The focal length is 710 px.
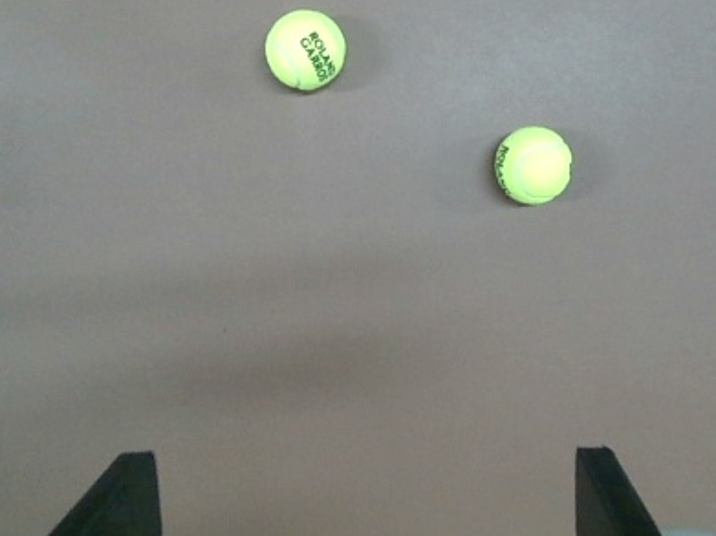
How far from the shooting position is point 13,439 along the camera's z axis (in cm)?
74.4

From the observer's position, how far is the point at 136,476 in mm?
147

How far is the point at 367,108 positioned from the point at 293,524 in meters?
0.415

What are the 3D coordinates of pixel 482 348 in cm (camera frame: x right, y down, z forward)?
(12.0, 7.6, 68.0)

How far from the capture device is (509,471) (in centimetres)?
70.1

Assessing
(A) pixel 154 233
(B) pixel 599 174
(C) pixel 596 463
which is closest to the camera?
(C) pixel 596 463

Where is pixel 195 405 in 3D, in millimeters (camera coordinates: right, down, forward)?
(-157, 132, 719)

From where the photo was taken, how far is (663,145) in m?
0.627

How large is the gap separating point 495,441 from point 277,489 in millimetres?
220

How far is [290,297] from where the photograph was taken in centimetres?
68.9

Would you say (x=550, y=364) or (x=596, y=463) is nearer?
(x=596, y=463)

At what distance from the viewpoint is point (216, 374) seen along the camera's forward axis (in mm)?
711

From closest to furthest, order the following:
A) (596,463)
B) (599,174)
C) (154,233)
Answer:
1. (596,463)
2. (599,174)
3. (154,233)

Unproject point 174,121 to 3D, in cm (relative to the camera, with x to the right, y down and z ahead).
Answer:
(-17.0, -13.8, 66.8)

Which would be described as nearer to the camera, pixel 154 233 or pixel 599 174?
pixel 599 174

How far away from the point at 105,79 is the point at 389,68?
0.871ft

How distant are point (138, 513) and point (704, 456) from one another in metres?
0.666

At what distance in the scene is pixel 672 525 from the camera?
69.6 centimetres

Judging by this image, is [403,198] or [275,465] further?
[275,465]

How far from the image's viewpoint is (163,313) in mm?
704

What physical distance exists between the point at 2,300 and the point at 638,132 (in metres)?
0.627

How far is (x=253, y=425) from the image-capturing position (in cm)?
71.7

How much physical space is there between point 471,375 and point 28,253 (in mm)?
442
